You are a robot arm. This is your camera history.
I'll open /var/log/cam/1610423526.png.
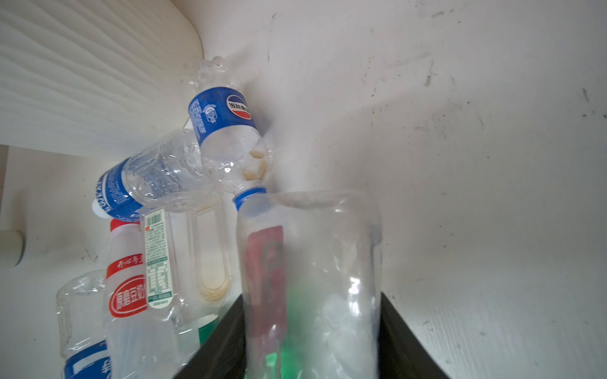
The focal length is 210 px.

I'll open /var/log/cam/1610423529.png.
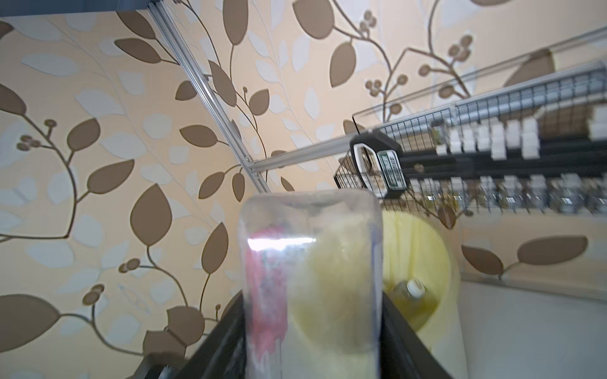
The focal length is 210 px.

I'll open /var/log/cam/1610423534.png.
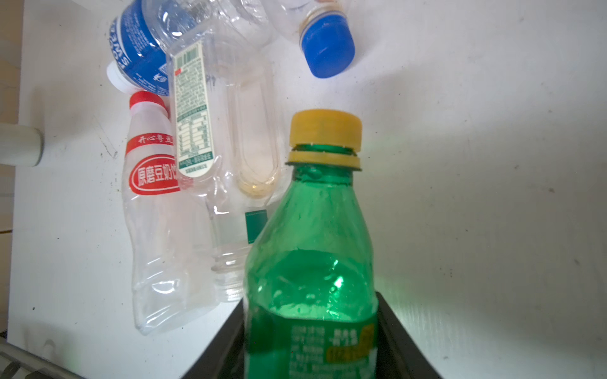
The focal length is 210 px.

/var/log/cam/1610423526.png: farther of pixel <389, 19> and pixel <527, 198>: pixel <389, 19>
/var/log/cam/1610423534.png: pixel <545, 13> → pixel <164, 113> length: 27.9 cm
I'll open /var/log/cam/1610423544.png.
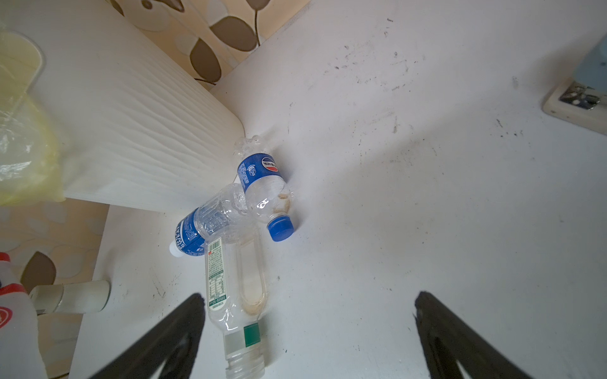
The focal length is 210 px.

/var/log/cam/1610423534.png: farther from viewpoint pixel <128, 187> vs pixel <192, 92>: pixel <128, 187>
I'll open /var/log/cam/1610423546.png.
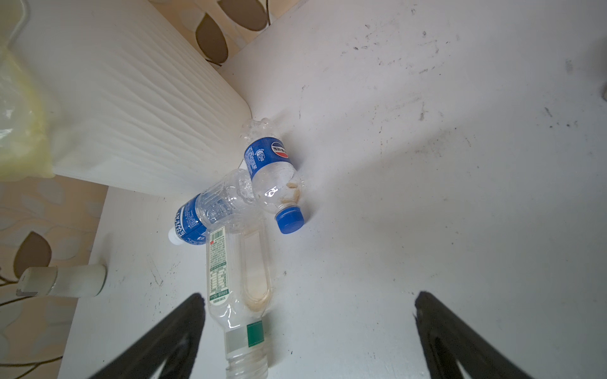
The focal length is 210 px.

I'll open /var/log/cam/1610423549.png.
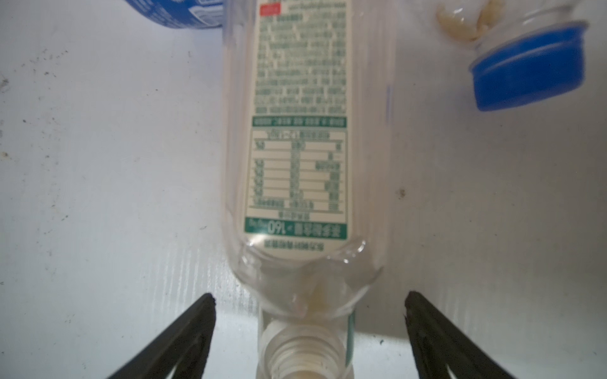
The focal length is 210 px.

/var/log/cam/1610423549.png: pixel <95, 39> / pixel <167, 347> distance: 17.7 cm
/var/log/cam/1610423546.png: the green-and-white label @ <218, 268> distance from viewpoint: 24.0 cm
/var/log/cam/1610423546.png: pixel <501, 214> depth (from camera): 17.9 cm
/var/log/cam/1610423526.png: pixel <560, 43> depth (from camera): 15.7 cm
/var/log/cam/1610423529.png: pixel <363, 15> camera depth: 38.9 cm
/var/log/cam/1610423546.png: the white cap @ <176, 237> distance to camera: 33.1 cm
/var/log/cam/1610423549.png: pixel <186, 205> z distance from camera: 12.8 cm
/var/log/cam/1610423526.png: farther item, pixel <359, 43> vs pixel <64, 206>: pixel <64, 206>
